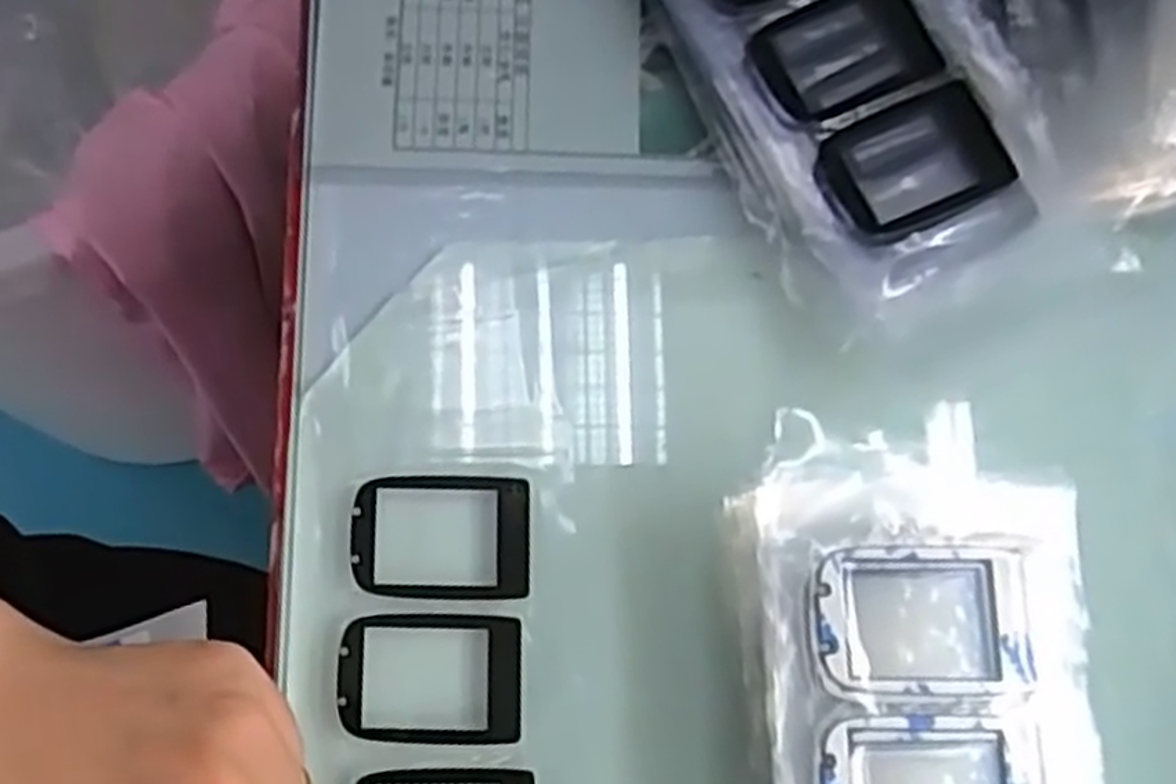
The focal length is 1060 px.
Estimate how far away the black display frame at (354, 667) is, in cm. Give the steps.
Edges: (336, 681), (521, 681)
Physical size ≈ 5.2 cm
Size in pixels = 521 − 336 = 185 px
Distance = focal length × physical size ÷ size in pixels = 1060 × 5.2 ÷ 185 = 29.8 cm
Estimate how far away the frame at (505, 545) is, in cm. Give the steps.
Edges: (350, 537), (529, 537)
Physical size ≈ 5.2 cm
Size in pixels = 529 − 350 = 179 px
Distance = focal length × physical size ÷ size in pixels = 1060 × 5.2 ÷ 179 = 30.8 cm
